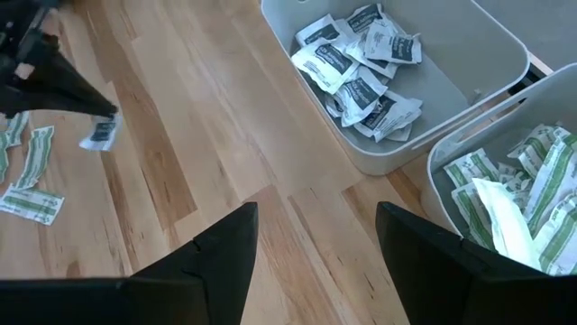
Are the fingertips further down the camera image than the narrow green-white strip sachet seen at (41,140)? Yes
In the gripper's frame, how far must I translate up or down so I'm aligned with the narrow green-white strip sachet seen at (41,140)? Down 2.0 inches
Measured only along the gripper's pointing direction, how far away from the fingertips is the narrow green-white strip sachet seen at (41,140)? 10.7 inches
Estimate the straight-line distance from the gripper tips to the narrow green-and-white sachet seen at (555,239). 7.1 inches
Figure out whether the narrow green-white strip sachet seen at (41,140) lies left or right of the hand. Left
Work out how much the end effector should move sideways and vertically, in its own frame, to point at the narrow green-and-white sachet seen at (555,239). Right 6.3 inches; down 2.3 inches
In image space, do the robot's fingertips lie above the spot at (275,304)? Yes
